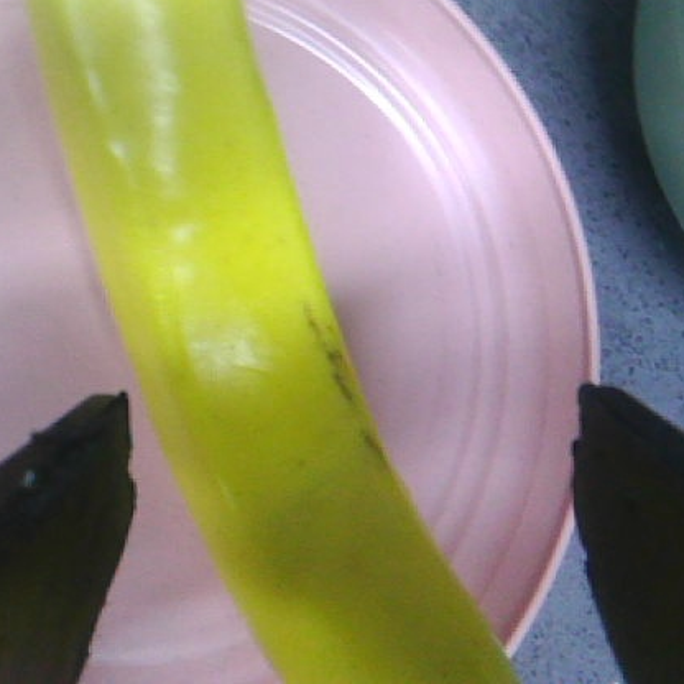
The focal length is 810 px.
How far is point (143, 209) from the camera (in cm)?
14.0
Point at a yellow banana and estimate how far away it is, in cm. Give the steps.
Location: (349, 597)
Edges: (126, 345), (318, 270)
Apparent size = √((318 − 126)² + (345 − 270)²) = 206 px
Actual size ≈ 3.8 cm
Distance from the camera = focal length × actual size / apparent size = 810 × 3.8 / 206 = 14.9 cm
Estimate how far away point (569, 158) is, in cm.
24.1
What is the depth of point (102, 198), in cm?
14.3
